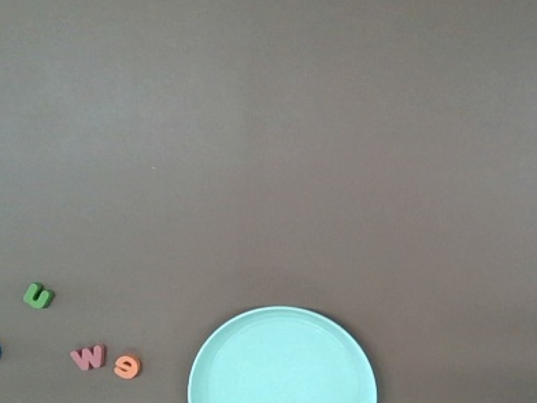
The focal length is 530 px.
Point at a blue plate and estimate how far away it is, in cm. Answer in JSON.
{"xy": [282, 381], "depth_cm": 57.0}
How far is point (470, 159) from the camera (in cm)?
53.4
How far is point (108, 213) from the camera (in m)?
0.558
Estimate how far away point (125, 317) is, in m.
0.574
